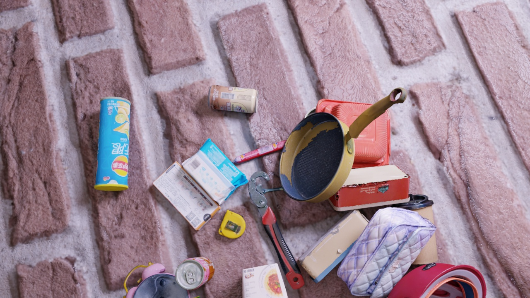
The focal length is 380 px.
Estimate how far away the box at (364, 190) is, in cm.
82.4
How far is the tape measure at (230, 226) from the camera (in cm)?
85.4
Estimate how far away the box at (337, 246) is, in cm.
81.3
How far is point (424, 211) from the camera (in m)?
0.778
